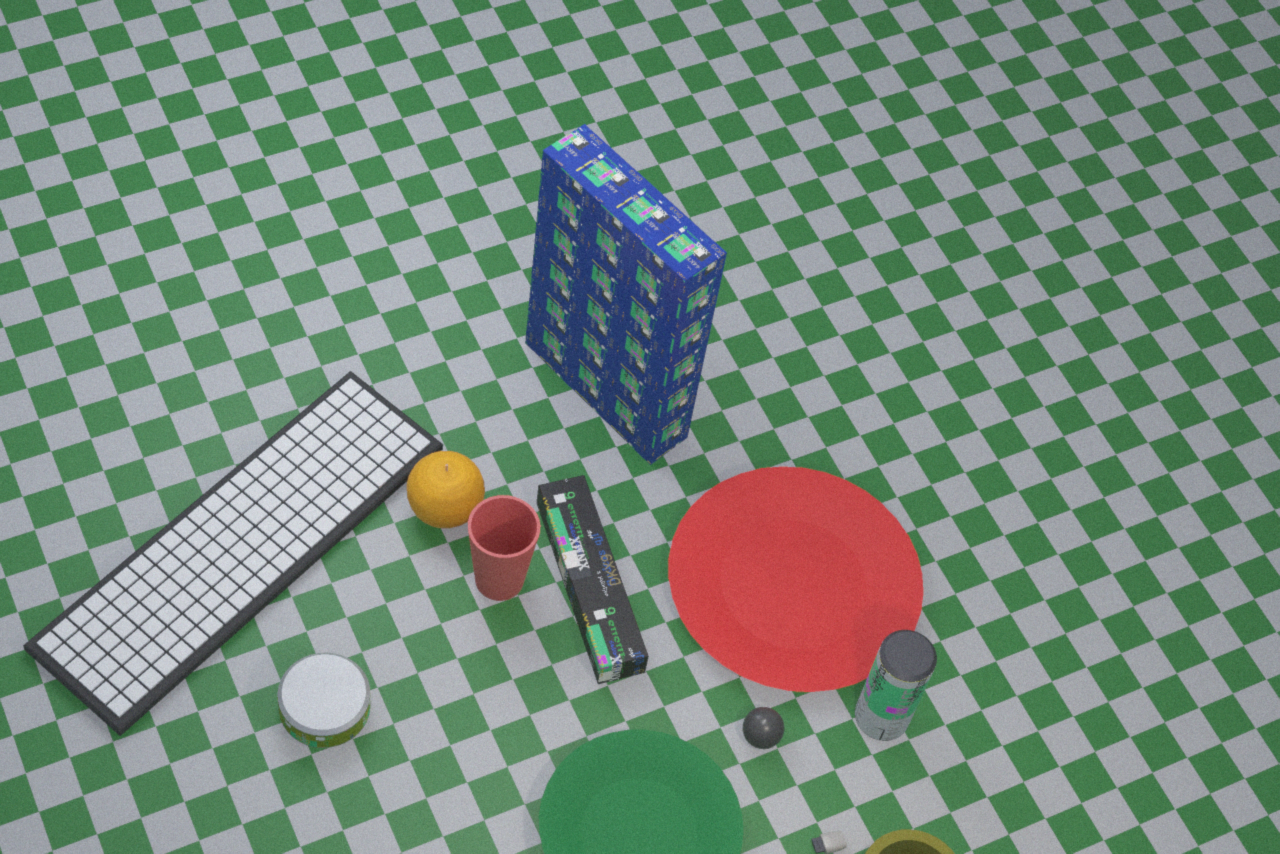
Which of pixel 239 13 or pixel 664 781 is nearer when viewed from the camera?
pixel 664 781

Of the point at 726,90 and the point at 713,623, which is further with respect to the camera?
the point at 726,90

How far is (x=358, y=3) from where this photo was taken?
253.9 centimetres

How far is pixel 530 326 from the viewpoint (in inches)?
89.14

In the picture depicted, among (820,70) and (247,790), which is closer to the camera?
(247,790)

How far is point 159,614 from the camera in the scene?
81.23 inches

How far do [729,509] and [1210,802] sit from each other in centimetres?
54.3

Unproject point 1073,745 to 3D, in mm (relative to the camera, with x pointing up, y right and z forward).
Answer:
(-307, 417, 2101)

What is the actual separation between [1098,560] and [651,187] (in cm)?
61.1

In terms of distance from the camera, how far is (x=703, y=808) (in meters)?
2.018

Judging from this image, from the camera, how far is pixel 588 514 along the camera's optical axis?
7.044 ft

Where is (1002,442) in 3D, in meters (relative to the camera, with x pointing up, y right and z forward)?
(-0.016, 0.380, 2.287)

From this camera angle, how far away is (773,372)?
2.308 m

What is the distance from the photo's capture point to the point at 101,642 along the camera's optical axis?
204.1 cm

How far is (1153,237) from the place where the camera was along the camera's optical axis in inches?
96.93

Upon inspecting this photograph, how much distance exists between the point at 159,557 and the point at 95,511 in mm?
92

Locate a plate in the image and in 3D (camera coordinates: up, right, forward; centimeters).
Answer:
[794, 577], at (-15.0, 15.4, 216.8)

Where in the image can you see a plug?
[829,842]

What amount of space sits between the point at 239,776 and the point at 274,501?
28.6 centimetres
